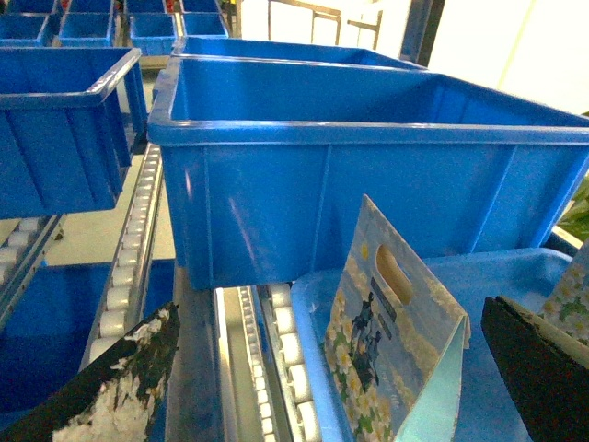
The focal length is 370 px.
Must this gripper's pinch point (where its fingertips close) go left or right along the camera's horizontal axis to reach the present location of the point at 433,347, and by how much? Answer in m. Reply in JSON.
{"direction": "right", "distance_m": 0.057}

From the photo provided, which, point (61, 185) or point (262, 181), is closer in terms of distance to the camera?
point (262, 181)

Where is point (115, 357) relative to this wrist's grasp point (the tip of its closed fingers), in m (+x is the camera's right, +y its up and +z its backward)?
(-0.047, -0.003, 0.025)

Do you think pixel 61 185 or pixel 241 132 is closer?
pixel 241 132

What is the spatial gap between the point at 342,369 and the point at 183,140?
220mm

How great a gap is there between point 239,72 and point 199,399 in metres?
0.477

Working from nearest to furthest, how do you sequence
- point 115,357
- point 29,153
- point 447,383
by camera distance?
1. point 115,357
2. point 447,383
3. point 29,153

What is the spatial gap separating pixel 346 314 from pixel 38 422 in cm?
25.0

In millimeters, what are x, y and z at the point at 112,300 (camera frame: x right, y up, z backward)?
(-204, -75, -394)

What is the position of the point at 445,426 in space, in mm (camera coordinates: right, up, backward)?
(80, -112, -210)

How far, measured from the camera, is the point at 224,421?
0.261 metres

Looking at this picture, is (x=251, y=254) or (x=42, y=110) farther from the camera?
(x=42, y=110)

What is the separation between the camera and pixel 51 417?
62 mm

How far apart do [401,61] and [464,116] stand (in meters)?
0.230

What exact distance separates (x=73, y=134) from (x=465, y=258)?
50.4 cm

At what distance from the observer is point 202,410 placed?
0.266 m

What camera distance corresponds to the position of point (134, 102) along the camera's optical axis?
75.7 centimetres

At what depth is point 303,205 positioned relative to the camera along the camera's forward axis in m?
0.338

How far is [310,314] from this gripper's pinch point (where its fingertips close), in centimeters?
26.2

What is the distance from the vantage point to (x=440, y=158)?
1.150 ft

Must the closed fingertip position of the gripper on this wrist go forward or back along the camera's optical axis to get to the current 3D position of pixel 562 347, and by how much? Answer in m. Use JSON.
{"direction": "back", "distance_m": 0.024}

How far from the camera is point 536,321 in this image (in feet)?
0.276

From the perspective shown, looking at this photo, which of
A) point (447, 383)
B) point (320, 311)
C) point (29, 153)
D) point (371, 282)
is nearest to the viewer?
point (447, 383)

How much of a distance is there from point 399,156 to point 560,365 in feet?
0.914

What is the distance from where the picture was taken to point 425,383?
0.194 meters

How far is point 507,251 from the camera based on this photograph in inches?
17.30

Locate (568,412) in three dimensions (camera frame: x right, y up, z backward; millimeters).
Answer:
(53, -37, -75)
